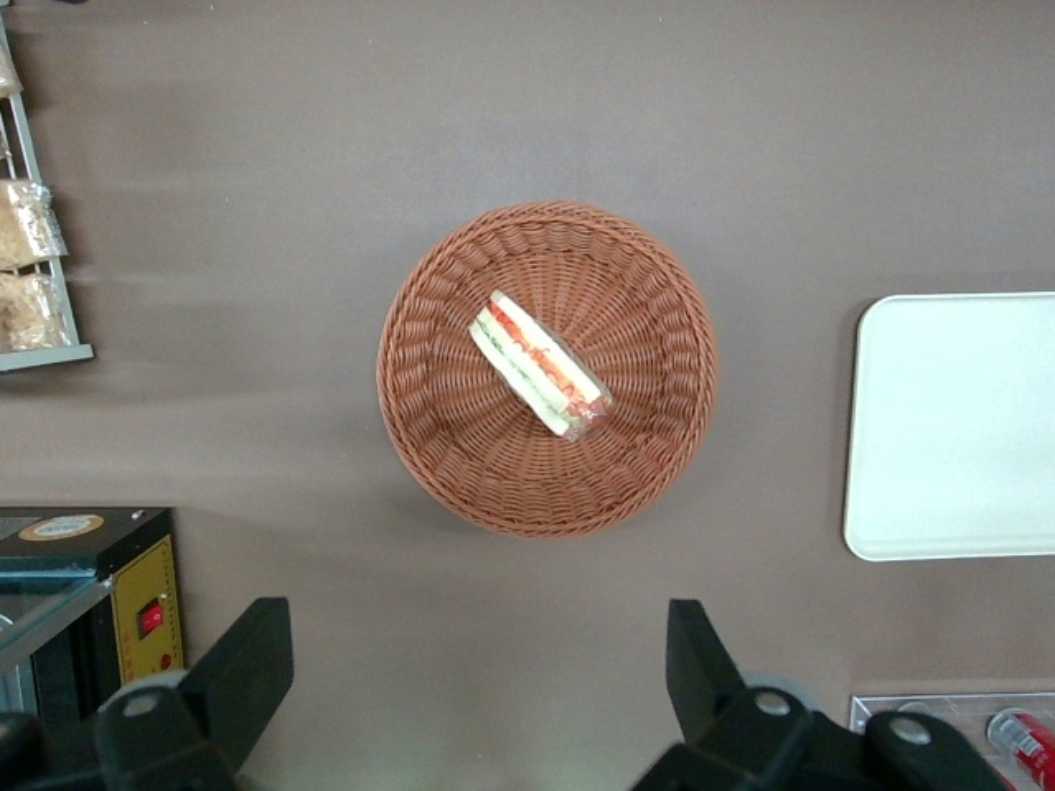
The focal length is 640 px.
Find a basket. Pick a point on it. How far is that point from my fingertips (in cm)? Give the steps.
Where the fingertips would meet: pixel (484, 608), depth ≈ 16.3 cm
Basket: pixel (429, 411), depth ≈ 59.4 cm
Ahead = object depth - fingertip depth = 59.4 - 16.3 = 43.1 cm
Right of the fingertips ≈ -8.3 cm
Down from the fingertips ≈ -4.6 cm
Distance = √(ahead² + right² + down²) = √(43.1² + (-8.3)² + (-4.6)²) = 44.1 cm
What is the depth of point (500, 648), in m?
0.66
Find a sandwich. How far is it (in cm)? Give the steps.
Location: (541, 365)
Edge pixels: (513, 390), (559, 343)
Size in pixels = √((559 - 513)² + (390 - 343)²) = 66 px
Actual size ≈ 5.2 cm
Distance = focal length · actual size / size in pixels = 640 · 5.2 / 66 = 50.4 cm
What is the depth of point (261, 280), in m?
0.59
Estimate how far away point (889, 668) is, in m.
0.68
